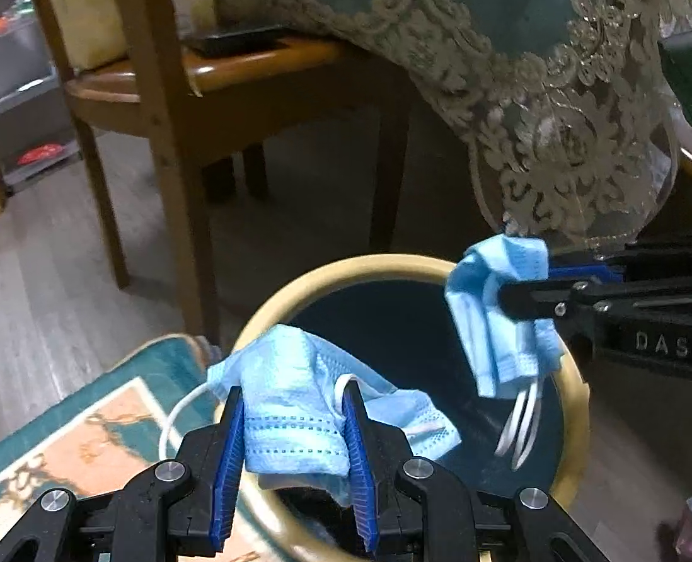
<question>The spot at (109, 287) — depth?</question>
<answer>Close to 0.646 metres.</answer>
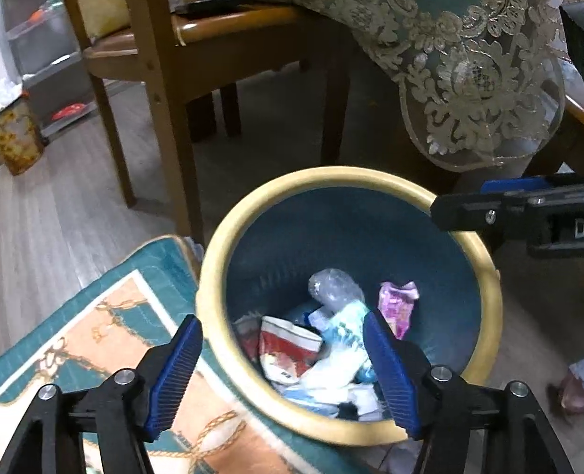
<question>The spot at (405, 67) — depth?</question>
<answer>Close to 0.261 metres.</answer>
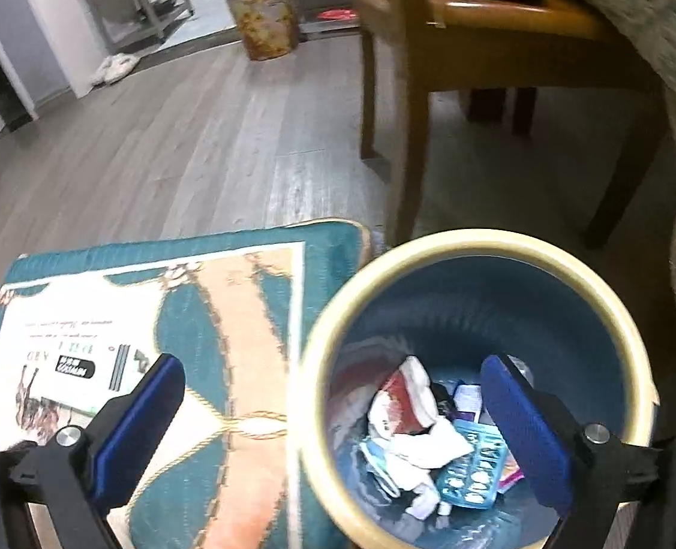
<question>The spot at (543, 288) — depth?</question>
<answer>Close to 0.280 metres.</answer>
